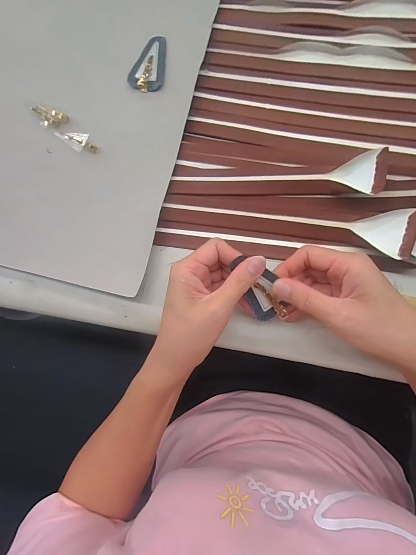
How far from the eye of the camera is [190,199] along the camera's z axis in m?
0.32

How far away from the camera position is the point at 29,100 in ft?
1.14

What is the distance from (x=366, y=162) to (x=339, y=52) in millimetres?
140

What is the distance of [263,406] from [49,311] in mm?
301

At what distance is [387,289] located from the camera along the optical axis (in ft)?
0.72

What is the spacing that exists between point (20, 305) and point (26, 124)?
0.21 metres

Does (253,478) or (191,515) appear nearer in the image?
(191,515)

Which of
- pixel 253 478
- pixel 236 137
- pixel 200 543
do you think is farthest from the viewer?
pixel 236 137

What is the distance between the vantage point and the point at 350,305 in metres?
0.22

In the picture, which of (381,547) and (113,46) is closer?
(381,547)

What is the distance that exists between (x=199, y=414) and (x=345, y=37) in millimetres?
499

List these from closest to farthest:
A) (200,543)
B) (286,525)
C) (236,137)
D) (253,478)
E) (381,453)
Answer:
(200,543) → (286,525) → (253,478) → (236,137) → (381,453)

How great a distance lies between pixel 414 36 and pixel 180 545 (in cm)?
51.1

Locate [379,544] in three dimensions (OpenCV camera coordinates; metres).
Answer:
(0.120, 0.187, 0.201)

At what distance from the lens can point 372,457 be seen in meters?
0.38

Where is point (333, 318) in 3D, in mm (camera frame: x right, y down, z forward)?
(98, 32, 224)

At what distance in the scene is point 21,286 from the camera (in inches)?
13.02

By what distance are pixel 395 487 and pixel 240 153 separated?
0.45 meters

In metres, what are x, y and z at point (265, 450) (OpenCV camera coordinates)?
(0.068, 0.203, 0.337)

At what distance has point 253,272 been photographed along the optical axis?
24.7 cm

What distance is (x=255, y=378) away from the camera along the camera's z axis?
509mm

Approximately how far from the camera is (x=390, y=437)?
0.45 m

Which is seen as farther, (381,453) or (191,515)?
(381,453)
